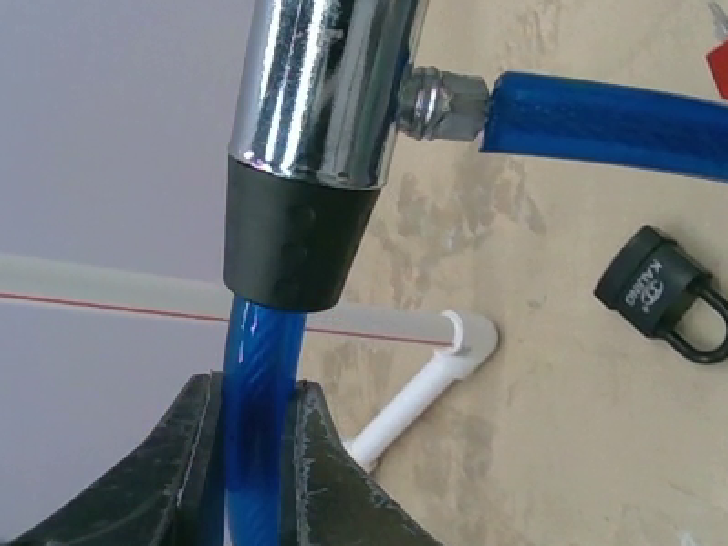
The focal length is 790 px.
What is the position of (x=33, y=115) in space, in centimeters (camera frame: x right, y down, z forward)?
(-31.3, -14.8, 71.5)

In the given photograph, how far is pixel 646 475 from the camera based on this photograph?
1.661ft

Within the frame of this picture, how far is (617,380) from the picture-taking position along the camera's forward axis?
0.531 metres

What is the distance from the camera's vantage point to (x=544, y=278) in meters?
0.587

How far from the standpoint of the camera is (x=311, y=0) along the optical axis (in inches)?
4.03

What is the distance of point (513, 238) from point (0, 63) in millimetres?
488

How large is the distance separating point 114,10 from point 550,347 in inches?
21.30

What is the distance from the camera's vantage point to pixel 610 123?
0.121 m

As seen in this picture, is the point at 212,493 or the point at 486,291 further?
the point at 486,291

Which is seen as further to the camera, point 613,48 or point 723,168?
point 613,48

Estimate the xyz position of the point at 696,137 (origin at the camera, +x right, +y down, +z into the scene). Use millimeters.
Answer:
(51, -21, 124)

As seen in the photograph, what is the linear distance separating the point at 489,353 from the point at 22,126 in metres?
0.470

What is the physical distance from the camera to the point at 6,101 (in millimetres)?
699

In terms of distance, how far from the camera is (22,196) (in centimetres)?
70.4

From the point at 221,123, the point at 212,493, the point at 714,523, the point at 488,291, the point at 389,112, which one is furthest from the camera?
the point at 221,123

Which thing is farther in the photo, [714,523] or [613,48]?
[613,48]

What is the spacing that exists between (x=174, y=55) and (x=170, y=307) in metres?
0.466

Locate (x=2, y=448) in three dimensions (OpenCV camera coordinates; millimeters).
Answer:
(-325, 157, 678)

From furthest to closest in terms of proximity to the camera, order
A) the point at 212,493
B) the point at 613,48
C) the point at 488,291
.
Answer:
the point at 488,291
the point at 613,48
the point at 212,493

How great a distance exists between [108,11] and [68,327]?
32.0 cm

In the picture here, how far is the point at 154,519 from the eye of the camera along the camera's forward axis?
3.15 inches

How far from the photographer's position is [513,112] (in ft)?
0.388

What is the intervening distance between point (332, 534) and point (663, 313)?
1.467 feet
